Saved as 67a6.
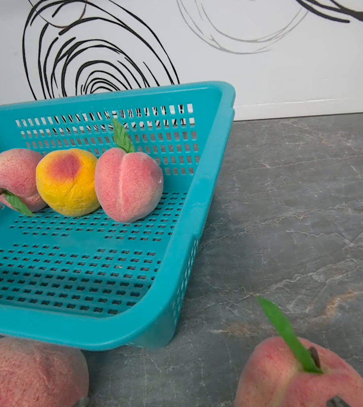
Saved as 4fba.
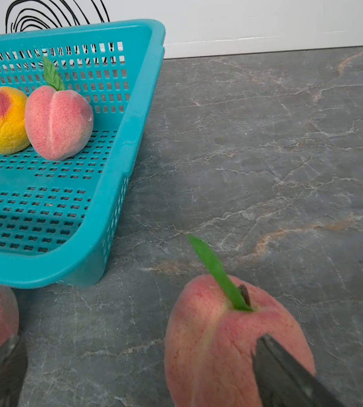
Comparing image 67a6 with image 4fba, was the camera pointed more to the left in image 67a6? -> yes
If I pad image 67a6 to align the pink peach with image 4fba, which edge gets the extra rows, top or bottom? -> bottom
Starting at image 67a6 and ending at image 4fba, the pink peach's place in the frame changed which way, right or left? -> left
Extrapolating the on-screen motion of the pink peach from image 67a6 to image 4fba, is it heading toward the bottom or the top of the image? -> the top
